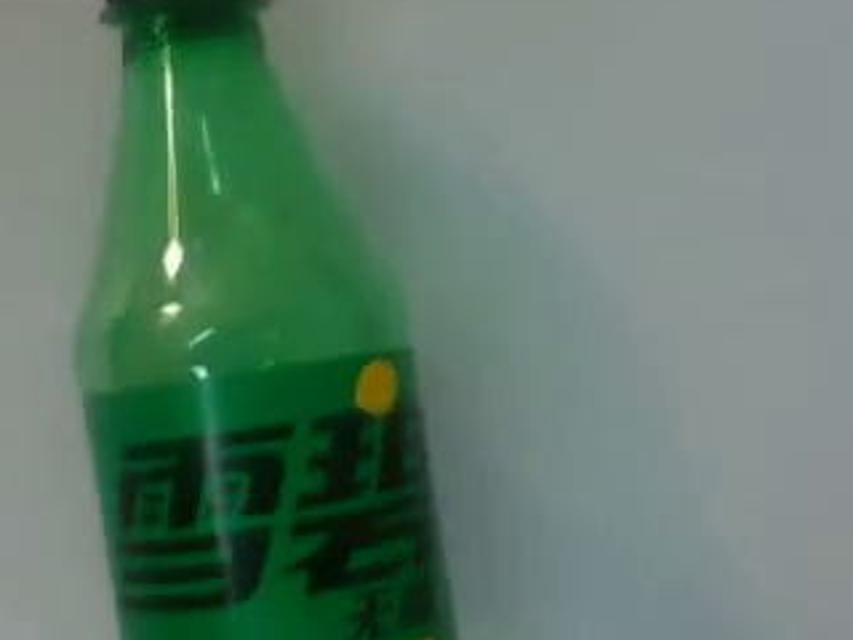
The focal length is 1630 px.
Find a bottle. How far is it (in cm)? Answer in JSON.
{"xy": [243, 361], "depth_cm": 27.6}
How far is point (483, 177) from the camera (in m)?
0.34
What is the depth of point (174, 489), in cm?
27.6
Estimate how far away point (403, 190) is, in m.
0.34
